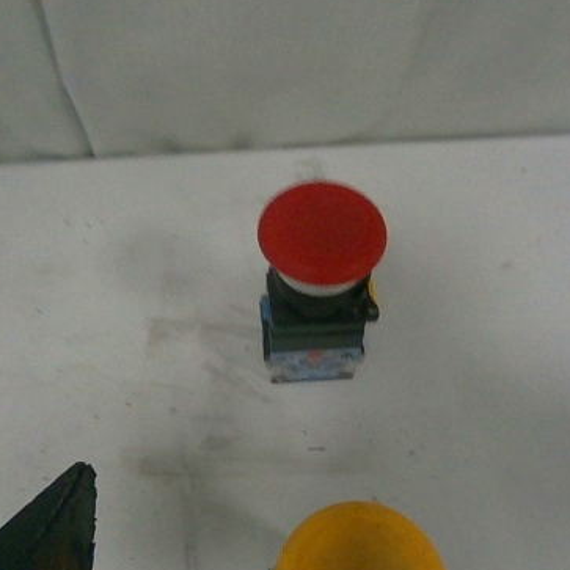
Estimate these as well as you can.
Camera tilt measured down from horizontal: 56 degrees
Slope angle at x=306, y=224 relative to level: 4 degrees
